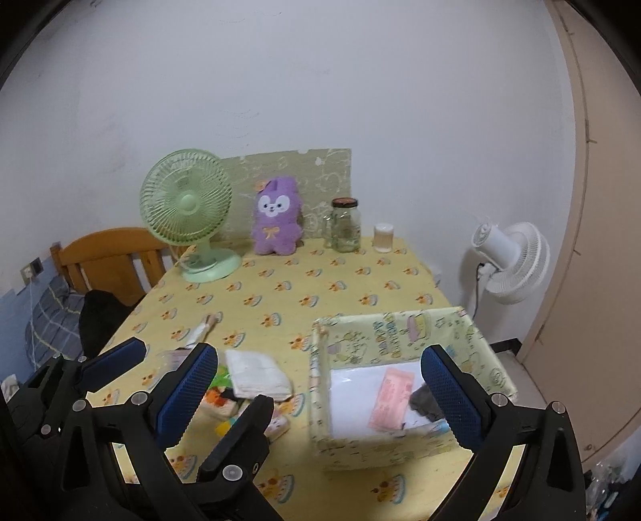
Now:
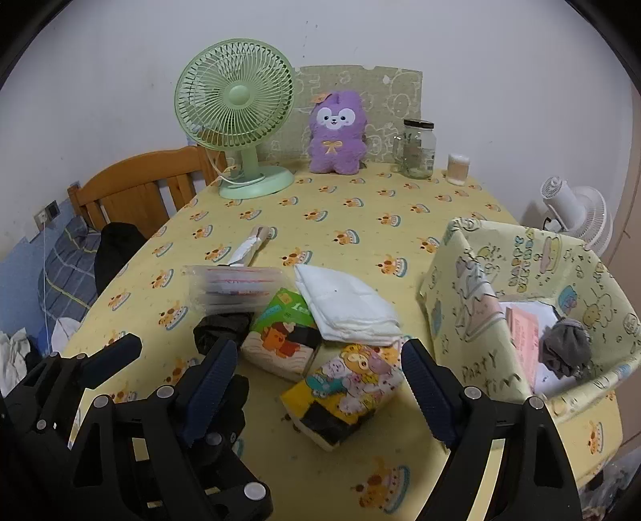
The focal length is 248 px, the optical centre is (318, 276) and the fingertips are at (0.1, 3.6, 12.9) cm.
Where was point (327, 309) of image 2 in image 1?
[239, 379]
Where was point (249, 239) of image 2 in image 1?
[200, 325]
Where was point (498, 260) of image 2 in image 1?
[363, 340]
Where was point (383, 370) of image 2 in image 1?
[276, 415]
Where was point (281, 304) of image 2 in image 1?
[217, 375]
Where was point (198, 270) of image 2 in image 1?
[165, 354]
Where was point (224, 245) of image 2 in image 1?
[185, 327]
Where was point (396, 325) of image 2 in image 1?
[286, 388]
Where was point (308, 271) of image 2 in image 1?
[231, 355]
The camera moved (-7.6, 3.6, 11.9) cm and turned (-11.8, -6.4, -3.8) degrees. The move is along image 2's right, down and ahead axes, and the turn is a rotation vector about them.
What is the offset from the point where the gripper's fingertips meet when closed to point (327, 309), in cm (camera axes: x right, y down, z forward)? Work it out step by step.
Same point in image 1: (239, 379)
Lens distortion: too large to triangulate
Depth ≈ 17.5 cm
Right of the camera = (x − centre x) × depth ÷ focal length = (327 − 318) × 17.5 ÷ 248 = 0.6 cm
Down from the camera = (y − centre y) × depth ÷ focal length = (309 − 276) × 17.5 ÷ 248 = 2.3 cm
Offset = (right, down, depth) − fingertips = (0.6, 2.3, 17.5) − (0.1, 3.6, 12.9) = (0.5, -1.3, 4.6) cm
Is that point where the fingertips would close? no
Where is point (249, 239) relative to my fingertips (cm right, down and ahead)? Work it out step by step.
Same point in image 1: (200, 325)
Lens distortion: too large to triangulate
Depth ≈ 30.5 cm
Right of the camera ≈ -8.8 cm
Down from the camera ≈ -4.7 cm
Offset = (right, down, depth) − fingertips = (-8.8, -4.7, 30.5) − (0.1, 3.6, 12.9) = (-8.9, -8.3, 17.6) cm
Is that point where the fingertips would close? no
